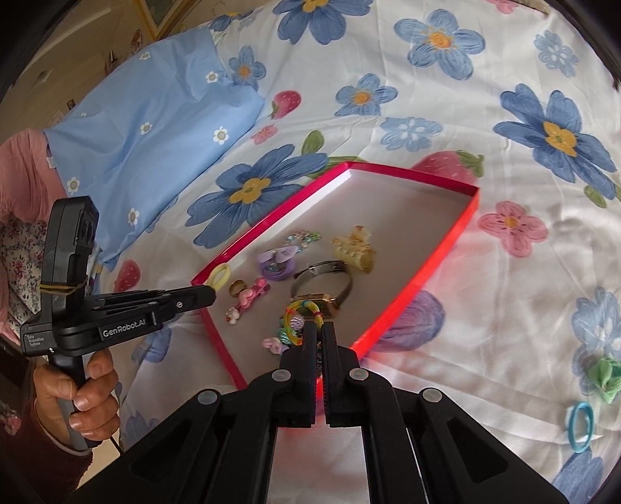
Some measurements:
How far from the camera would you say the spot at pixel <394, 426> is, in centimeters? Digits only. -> 5.1
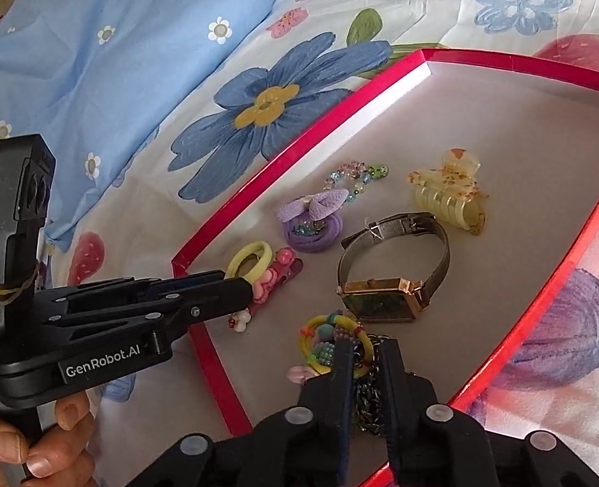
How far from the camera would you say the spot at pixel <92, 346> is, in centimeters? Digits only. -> 10.4
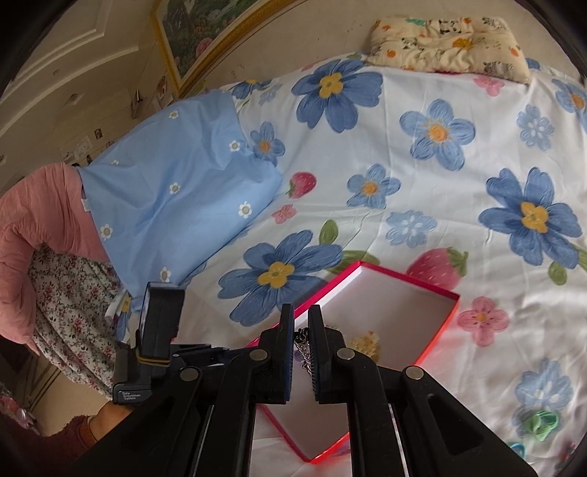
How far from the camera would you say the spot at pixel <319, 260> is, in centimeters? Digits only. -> 48.0
